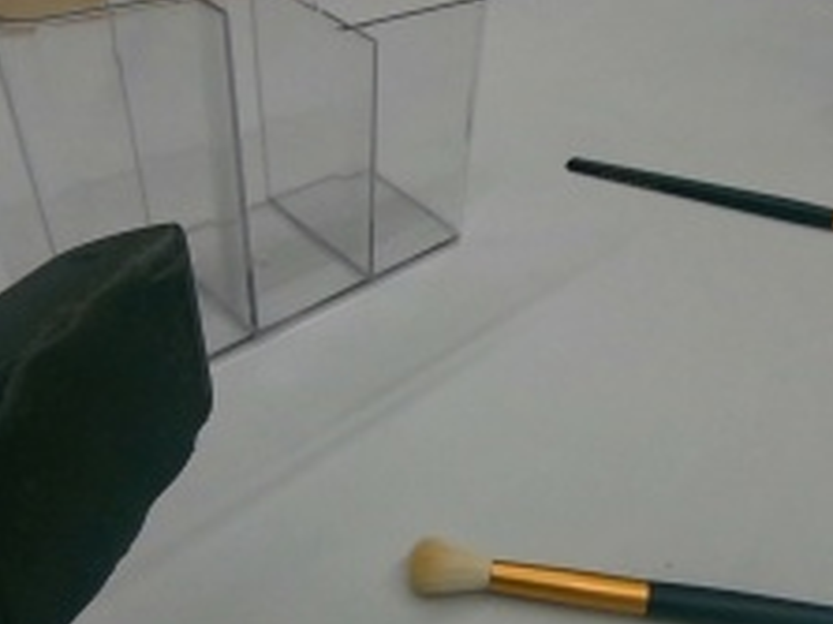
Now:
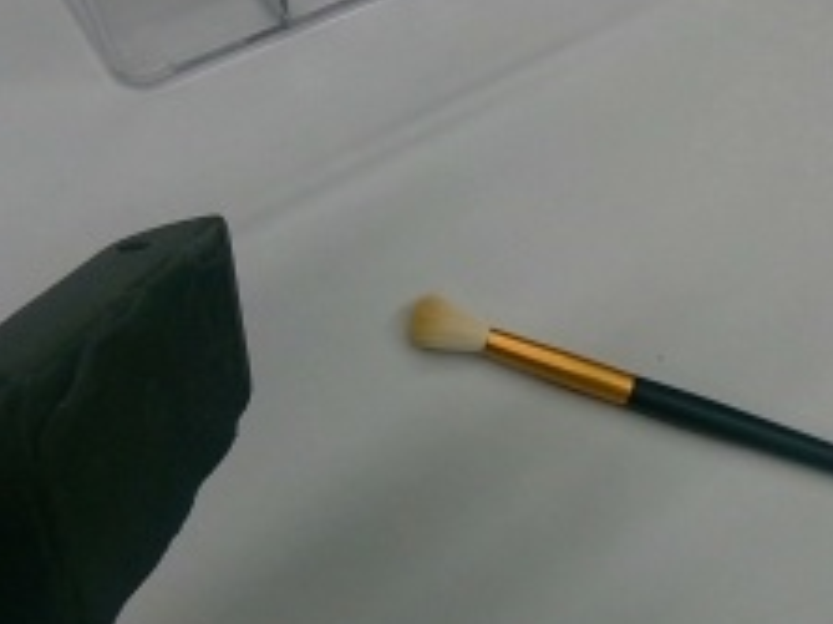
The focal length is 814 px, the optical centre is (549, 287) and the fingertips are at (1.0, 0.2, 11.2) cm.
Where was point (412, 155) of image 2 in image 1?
[387, 422]
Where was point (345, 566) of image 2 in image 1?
out of view
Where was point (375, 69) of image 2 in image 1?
[341, 361]
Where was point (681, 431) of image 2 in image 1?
out of view
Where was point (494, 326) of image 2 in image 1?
[496, 558]
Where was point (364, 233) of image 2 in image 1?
[351, 496]
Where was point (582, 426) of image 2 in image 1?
out of view
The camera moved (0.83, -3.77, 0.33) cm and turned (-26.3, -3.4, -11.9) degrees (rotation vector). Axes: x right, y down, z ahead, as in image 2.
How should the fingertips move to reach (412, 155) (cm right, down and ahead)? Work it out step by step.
Match in image 1: (387, 422)
Lens distortion: small
Corrected for the turn = (387, 422) rotated by (26.3, 3.4, 11.9) degrees = (447, 10)
Disparity in y = 10 − 155 = -145 px
Pixels from centre = 10 − 287 = -277 px
Depth = (focal length × move down − pixels from centre × move ahead) / disparity = (814 × (-3.77) − (-277) × 0.33) / (-145) = (-3068.78 − (-91.41)) / (-145) = -2977.37 / (-145) = 20.5 cm
Right of the camera = (x − centre x) × depth / focal length = (412 − 549) × 20.5 / 814 = -3.5 cm
Down from the camera = (y − centre y) × depth / focal length = (155 − 287) × 20.5 / 814 = -3.3 cm
Offset = (right, down, depth) − fingertips = (-3.5, -3.3, 20.5) − (1.0, 0.2, 11.2) = (-4.5, -3.5, 9.3) cm
Between the fingers? no
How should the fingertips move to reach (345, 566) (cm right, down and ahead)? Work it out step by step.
Match in image 1: out of view, so can't triangulate
Depth ≈ 16.6 cm
Right of the camera = (x − centre x) × depth / focal length = (345 − 549) × 16.6 / 814 = -4.2 cm
Down from the camera = (y − centre y) × depth / focal length = (566 − 287) × 16.6 / 814 = 5.7 cm
Offset = (right, down, depth) − fingertips = (-4.2, 5.7, 16.6) − (1.0, 0.2, 11.2) = (-5.2, 5.5, 5.4) cm
Between the fingers? no
